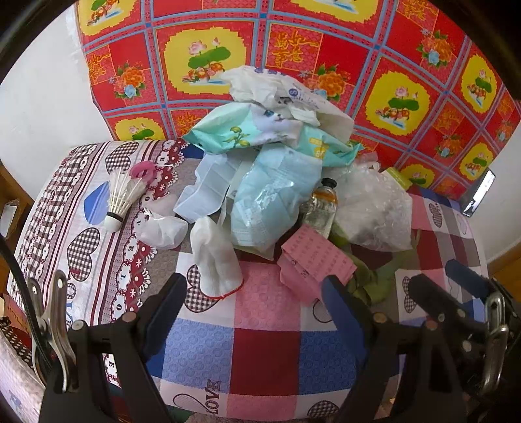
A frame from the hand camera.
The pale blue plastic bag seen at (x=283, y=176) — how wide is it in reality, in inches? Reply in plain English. Approximately 2.7 in.
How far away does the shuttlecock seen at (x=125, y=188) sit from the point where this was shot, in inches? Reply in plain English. The depth is 9.9 in.
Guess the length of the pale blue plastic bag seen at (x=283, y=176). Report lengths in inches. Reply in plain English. It measures roughly 4.5 in.
